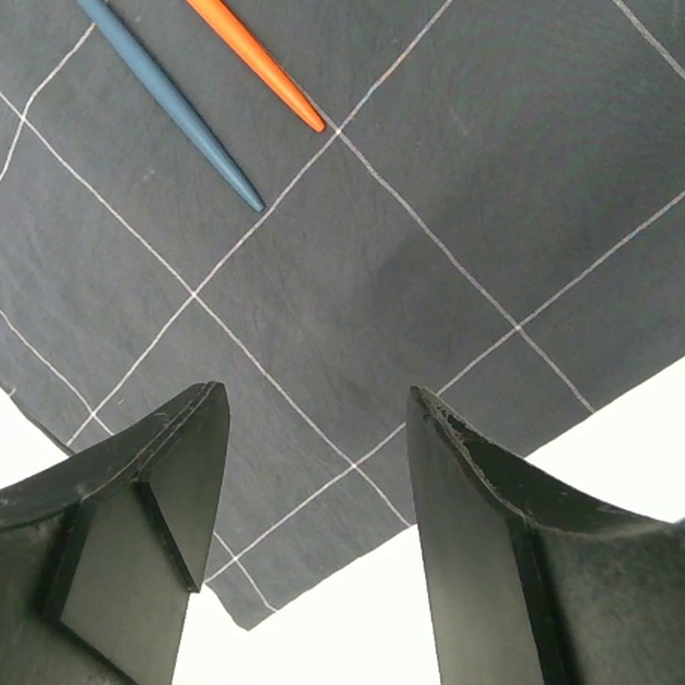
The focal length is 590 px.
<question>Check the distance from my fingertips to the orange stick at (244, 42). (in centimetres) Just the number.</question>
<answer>13.1</answer>
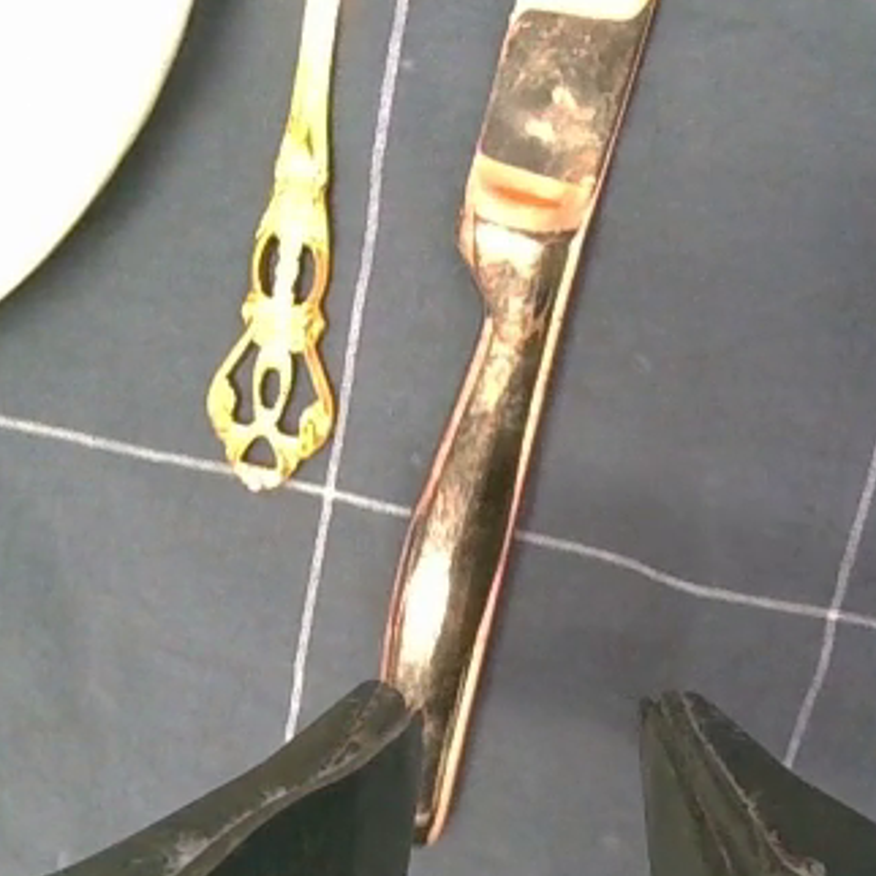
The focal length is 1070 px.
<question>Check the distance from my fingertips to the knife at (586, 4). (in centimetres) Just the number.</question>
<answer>10.2</answer>
